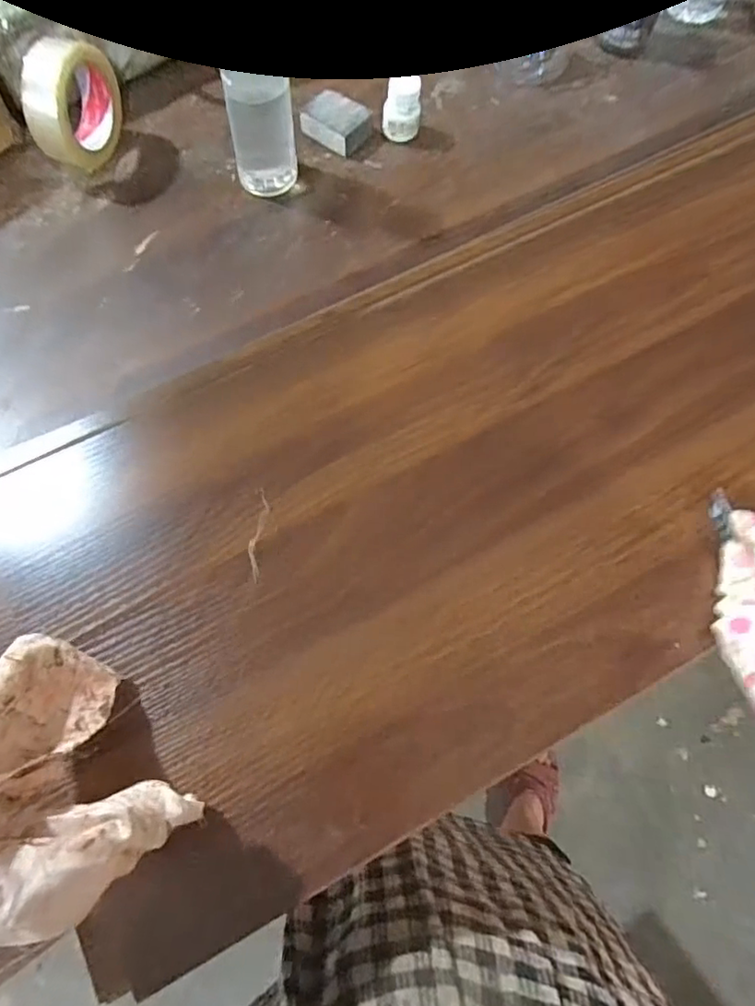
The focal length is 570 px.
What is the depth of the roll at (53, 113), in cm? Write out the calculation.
Opposite edges: (76, 39), (77, 169)
Actual size: about 13.3 cm
Size in the image = sqrt((77 - 76)^2 + (169 - 39)^2) = 130 px
Depth = focal length * actual size / size in the image = 570 * 13.3 / 130 = 58.3 cm
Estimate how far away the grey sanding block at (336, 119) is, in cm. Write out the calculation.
Opposite edges: (307, 103), (366, 142)
Actual size: about 7.8 cm
Size in the image = sqrt((366 - 307)^2 + (142 - 103)^2) = 71 px
Depth = focal length * actual size / size in the image = 570 * 7.8 / 71 = 62.6 cm
